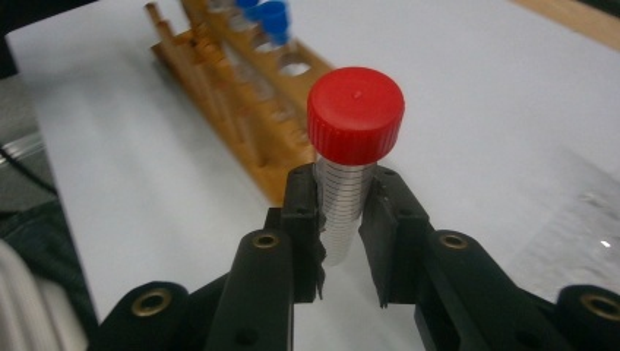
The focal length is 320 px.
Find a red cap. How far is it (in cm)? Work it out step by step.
Location: (356, 101)
Opposite edges: (356, 68), (356, 164)
Size in pixels = 164 - 68 = 96 px
Real size ≈ 1.9 cm
Distance = focal length * real size / size in pixels = 320 * 1.9 / 96 = 6.3 cm
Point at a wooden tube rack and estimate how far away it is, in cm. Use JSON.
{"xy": [242, 117], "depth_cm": 19.5}
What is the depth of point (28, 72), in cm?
33.6
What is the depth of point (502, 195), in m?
0.235
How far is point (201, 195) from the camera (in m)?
0.246
